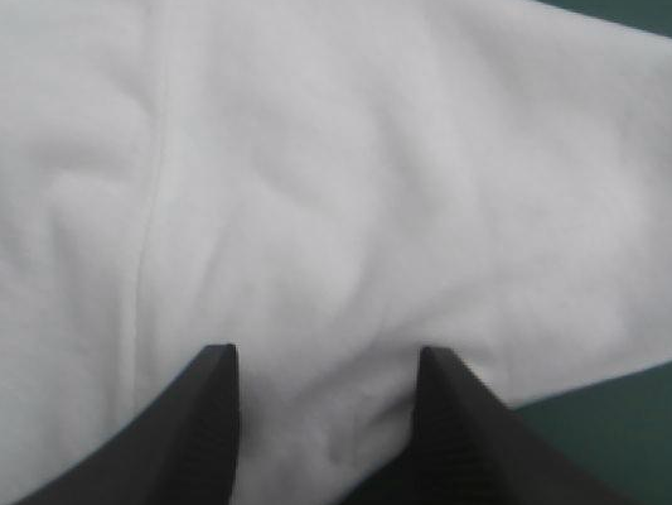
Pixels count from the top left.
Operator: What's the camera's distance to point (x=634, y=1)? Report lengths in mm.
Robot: About 136 mm
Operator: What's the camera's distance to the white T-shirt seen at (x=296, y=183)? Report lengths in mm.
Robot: About 134 mm
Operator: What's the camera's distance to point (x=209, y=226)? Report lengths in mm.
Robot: About 134 mm
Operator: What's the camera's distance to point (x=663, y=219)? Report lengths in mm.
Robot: About 126 mm
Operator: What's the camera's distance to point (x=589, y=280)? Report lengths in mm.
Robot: About 125 mm
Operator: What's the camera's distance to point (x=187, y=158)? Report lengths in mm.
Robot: About 138 mm
